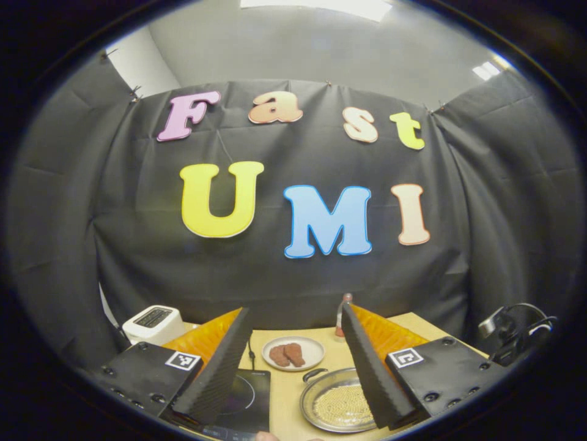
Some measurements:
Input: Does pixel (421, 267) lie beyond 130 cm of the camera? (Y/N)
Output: N.
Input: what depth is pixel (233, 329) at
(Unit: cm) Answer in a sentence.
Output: In this image, the depth of pixel (233, 329) is roughly 10.6 cm.
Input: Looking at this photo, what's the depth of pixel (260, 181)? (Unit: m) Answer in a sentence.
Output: The depth of pixel (260, 181) is 0.750 m.
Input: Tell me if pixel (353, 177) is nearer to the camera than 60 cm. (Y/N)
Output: N.
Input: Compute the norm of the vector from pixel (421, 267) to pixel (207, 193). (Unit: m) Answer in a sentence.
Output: Taking depth into account, pixel (421, 267) and pixel (207, 193) are 0.999 m apart.
